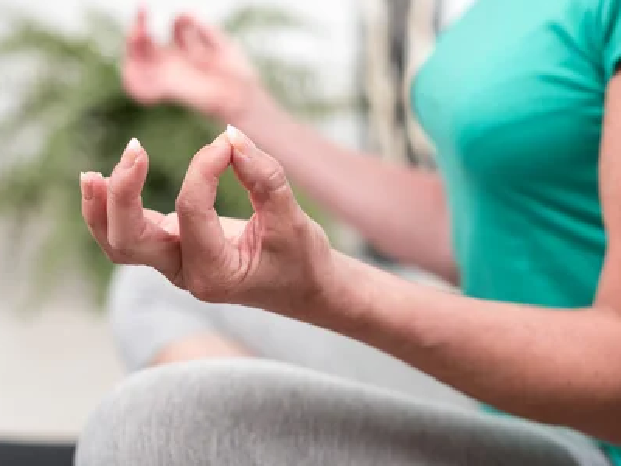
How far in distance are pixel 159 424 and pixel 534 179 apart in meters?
0.29

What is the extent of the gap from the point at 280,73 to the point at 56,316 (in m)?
0.60

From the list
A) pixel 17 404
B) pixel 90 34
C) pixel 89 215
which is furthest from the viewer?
pixel 90 34

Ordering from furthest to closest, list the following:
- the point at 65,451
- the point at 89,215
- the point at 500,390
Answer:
1. the point at 65,451
2. the point at 500,390
3. the point at 89,215

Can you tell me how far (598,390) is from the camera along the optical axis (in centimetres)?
53

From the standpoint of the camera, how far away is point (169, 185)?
1.61 meters

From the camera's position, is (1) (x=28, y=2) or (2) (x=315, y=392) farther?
(1) (x=28, y=2)

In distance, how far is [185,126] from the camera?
161cm

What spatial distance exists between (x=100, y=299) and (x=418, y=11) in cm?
78

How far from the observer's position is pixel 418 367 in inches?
21.2

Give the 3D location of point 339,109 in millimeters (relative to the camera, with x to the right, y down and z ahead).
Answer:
(54, -232, 1813)

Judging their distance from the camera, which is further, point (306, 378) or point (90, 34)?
point (90, 34)

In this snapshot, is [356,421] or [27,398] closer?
[356,421]

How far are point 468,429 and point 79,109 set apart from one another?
118cm

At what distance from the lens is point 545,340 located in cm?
53

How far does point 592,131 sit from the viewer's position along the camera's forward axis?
23.2 inches

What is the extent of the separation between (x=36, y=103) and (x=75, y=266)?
31cm

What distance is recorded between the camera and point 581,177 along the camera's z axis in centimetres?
62

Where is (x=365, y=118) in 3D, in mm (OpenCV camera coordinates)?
(110, -228, 1927)

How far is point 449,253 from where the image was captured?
3.08 feet

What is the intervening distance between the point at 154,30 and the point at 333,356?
158 cm

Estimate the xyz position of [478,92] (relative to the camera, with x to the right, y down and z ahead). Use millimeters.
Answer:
(112, -93, 638)

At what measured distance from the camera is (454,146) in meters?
0.68
